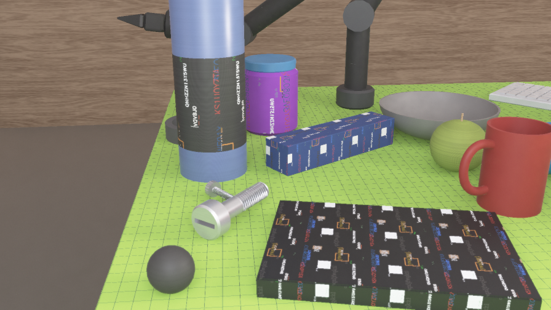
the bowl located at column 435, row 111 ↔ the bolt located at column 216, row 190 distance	46.1 cm
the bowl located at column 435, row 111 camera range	92.3 cm
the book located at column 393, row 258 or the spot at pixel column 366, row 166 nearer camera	The book located at column 393, row 258
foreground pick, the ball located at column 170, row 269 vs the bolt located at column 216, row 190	The ball
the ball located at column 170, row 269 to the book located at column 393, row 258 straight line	19.2 cm
